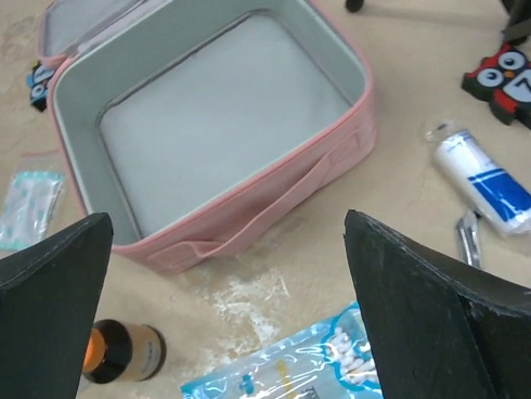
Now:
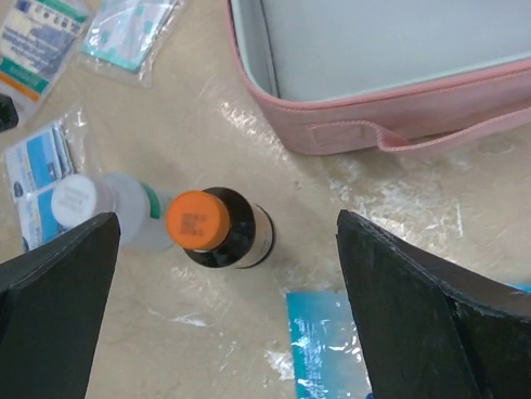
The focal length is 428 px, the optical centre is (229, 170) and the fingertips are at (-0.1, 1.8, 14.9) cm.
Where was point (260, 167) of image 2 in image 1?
[144, 294]
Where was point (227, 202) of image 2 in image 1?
[103, 331]
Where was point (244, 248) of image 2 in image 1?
[125, 360]
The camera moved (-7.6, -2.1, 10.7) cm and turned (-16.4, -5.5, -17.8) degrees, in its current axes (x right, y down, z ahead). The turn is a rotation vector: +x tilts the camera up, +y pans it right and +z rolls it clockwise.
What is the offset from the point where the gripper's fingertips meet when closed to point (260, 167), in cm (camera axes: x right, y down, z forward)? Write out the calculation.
In image 1: (144, 294)
Lens distortion: small
Corrected for the turn = (144, 294) rotated by (16.4, 5.5, 17.8) degrees = (174, 145)
Shift in x = 174 - 260 = -86 px
Pixels from centre = 174 - 229 = -55 px
Depth = (focal length * move right - pixels from centre * move ahead) / shift = (428 * (-7.6) - (-55) * 10.7) / (-86) = (-3252.8 - (-588.5)) / (-86) = -2664.3 / (-86) = 31.0 cm
Right of the camera = (x - centre x) * depth / focal length = (260 - 229) * 31.0 / 428 = 2.2 cm
Down from the camera = (y - centre y) * depth / focal length = (167 - 170) * 31.0 / 428 = -0.2 cm
From the fingertips = (right, down, depth) - fingertips = (2.2, -0.2, 31.0) - (-0.1, 1.8, 14.9) = (2.3, -2.0, 16.1) cm
Between the fingers? no
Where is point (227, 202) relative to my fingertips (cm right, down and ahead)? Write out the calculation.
In image 1: (103, 331)
Lens distortion: small
Corrected for the turn = (103, 331) rotated by (16.4, 5.5, 17.8) degrees = (130, 165)
Shift in x = 130 - 227 = -97 px
Pixels from centre = 130 - 229 = -99 px
Depth = (focal length * move right - pixels from centre * move ahead) / shift = (428 * (-7.6) - (-99) * 10.7) / (-97) = (-3252.8 - (-1059.3)) / (-97) = -2193.5 / (-97) = 22.6 cm
Right of the camera = (x - centre x) * depth / focal length = (227 - 229) * 22.6 / 428 = -0.1 cm
Down from the camera = (y - centre y) * depth / focal length = (202 - 170) * 22.6 / 428 = 1.7 cm
From the fingertips = (right, down, depth) - fingertips = (-0.1, 1.7, 22.6) - (-0.1, 1.8, 14.9) = (0.0, -0.1, 7.7) cm
Between the fingers? no
